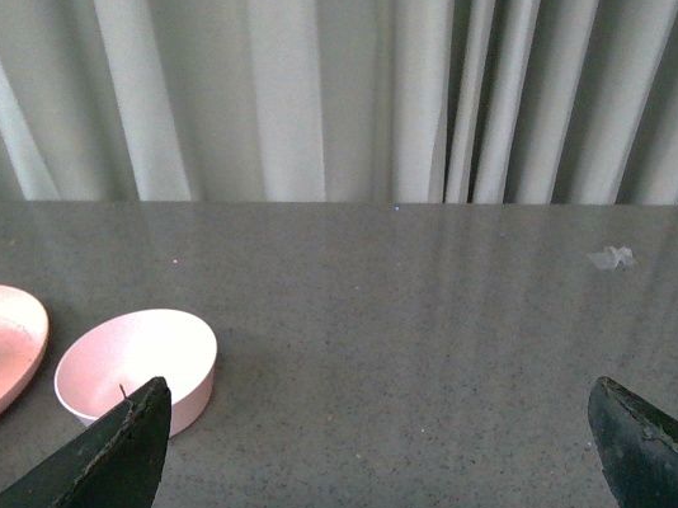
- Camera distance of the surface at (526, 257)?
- 60.3 cm.
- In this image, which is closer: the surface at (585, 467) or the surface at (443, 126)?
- The surface at (585, 467).
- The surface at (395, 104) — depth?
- 67.2 cm.
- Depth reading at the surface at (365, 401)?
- 40.2 cm.
